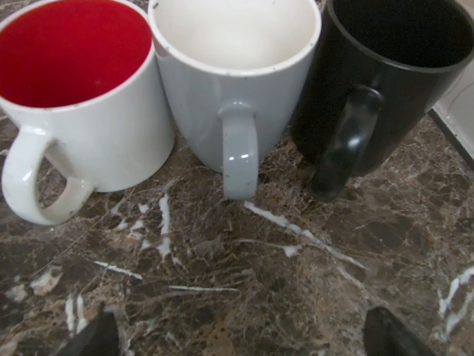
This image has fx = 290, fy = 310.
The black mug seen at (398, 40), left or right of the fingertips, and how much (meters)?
Estimate: 0.106 m right.

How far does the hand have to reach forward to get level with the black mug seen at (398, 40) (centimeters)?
14.4 cm forward.

